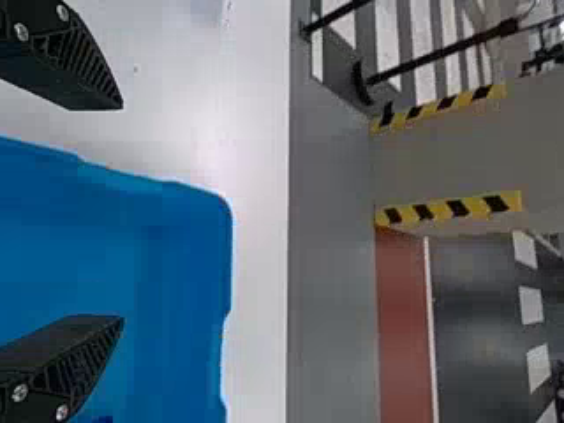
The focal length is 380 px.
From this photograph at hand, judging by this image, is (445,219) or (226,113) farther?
(445,219)

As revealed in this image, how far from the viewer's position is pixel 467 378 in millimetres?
3569

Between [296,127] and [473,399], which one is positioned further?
[473,399]

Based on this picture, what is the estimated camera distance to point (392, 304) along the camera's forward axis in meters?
2.567

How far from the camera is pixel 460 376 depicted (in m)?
3.440

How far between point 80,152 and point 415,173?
88.08 inches

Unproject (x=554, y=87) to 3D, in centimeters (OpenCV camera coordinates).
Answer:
(135.7, -62.3, 197.8)

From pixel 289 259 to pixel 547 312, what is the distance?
7851 millimetres

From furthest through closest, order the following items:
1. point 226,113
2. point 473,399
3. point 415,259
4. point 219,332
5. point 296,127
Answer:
point 473,399, point 415,259, point 296,127, point 226,113, point 219,332

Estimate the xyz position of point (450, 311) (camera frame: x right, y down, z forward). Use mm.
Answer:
(1465, 872, 3428)

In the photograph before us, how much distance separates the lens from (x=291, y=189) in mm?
1874

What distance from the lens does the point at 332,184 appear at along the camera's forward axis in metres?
2.162

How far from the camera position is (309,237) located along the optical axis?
1931 mm

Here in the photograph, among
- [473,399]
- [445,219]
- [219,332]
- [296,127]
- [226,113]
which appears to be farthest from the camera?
[473,399]

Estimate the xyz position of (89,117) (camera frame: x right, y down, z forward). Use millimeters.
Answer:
(-192, -94, 368)

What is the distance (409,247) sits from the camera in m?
2.915

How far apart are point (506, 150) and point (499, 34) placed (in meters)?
0.674

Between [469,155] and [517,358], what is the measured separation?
4282 millimetres

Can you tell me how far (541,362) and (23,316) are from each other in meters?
7.956

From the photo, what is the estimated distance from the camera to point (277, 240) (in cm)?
56.6

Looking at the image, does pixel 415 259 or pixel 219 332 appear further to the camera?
pixel 415 259

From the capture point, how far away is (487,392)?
12.962 feet

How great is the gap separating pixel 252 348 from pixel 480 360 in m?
4.185
